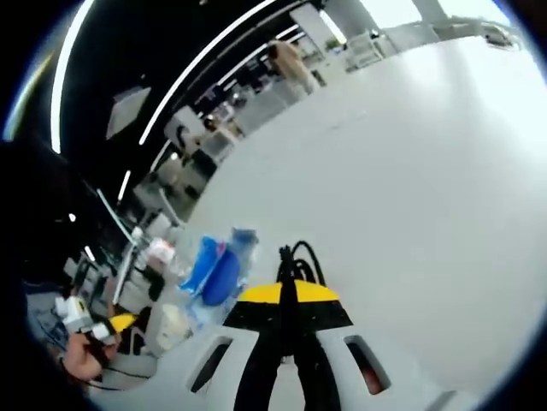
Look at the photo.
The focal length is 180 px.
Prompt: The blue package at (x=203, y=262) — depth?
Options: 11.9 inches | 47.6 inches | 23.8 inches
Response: 11.9 inches

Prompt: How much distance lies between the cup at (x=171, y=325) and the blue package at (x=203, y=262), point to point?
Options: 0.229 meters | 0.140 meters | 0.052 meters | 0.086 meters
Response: 0.140 meters

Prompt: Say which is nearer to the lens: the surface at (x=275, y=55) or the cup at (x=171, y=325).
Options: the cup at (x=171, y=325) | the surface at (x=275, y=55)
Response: the cup at (x=171, y=325)

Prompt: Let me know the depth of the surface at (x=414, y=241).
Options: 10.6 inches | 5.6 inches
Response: 5.6 inches

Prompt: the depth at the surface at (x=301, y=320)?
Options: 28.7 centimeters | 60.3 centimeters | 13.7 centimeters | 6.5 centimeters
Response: 6.5 centimeters

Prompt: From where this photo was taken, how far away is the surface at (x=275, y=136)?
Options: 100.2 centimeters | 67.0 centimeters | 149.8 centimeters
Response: 67.0 centimeters

